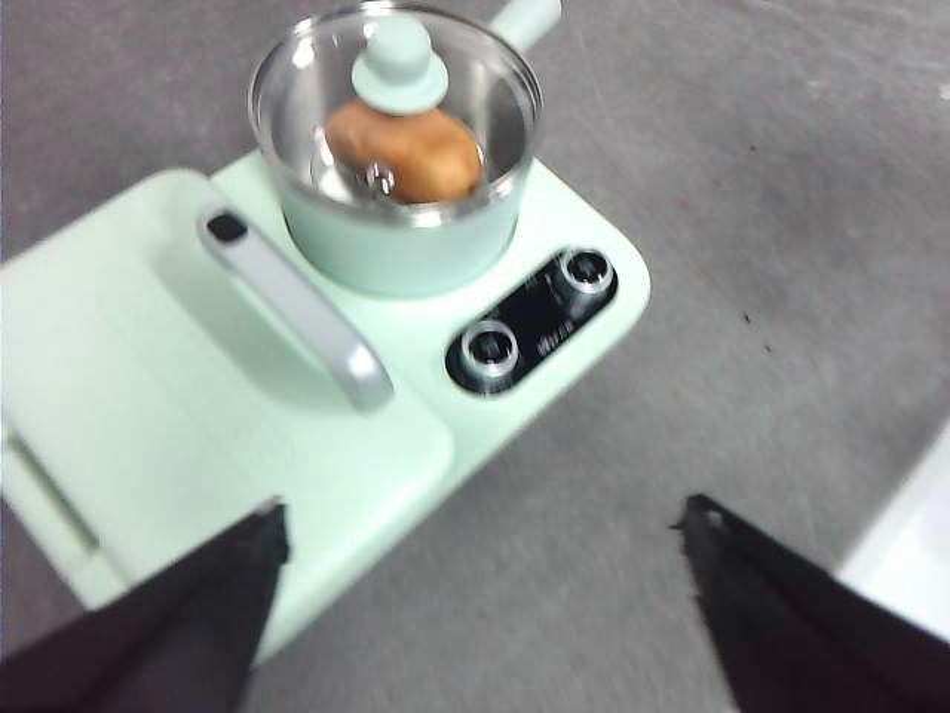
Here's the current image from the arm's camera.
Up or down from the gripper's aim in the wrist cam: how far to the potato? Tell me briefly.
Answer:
Looks like 1.8 in up.
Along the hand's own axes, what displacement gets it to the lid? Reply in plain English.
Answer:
1.9 in left, 3.0 in up and 10.8 in forward from the fingertips.
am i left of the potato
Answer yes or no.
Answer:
No.
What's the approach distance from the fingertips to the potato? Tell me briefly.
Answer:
Estimated 11.3 in.
